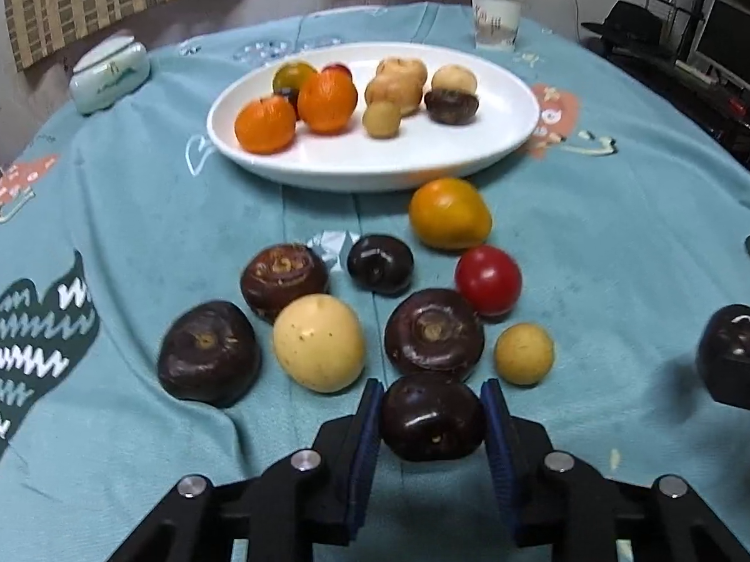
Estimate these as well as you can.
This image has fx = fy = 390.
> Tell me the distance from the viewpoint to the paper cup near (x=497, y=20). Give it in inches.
The camera is 15.5 in from the paper cup near (x=497, y=20).
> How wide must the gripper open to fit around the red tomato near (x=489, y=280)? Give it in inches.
That'd be about 1.1 in.
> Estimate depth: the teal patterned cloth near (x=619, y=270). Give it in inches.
Depth: 7.8 in.
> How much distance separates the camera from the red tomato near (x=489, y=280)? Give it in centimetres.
About 16.2 cm from the camera.
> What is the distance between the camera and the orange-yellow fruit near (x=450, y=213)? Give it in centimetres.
Somewhere near 18.1 cm.
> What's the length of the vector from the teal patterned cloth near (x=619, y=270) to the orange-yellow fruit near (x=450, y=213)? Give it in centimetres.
approx 10.2 cm
